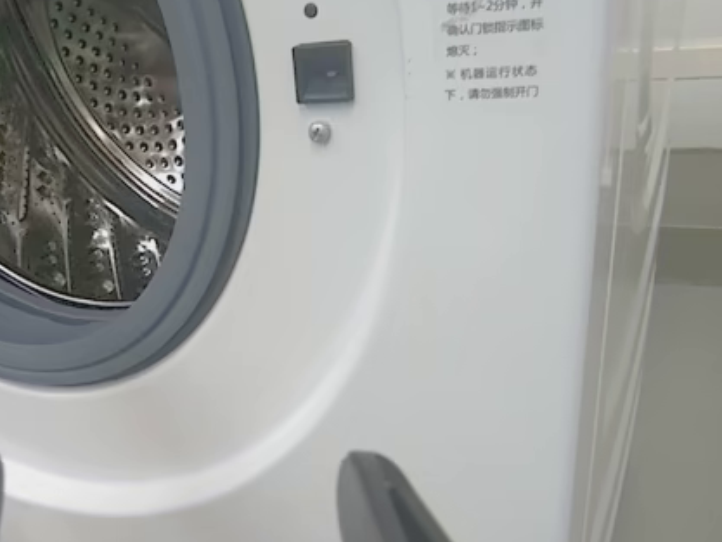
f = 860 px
**Question:** From where this photo was taken, how far away is the spot at pixel (508, 326)?
**Answer:** I'd estimate 338 mm.

**Question:** If you stretched a string from the spot at pixel (361, 26) straight to the spot at pixel (167, 515), how long would it be?
**Answer:** Roughly 270 mm.

**Question:** distance from camera to the spot at pixel (116, 523)?
**Answer:** The spot at pixel (116, 523) sits about 469 mm away.

**Question:** Do you think the spot at pixel (513, 281) or the spot at pixel (167, 515) is closer to the camera?
**Answer:** That's the spot at pixel (513, 281).

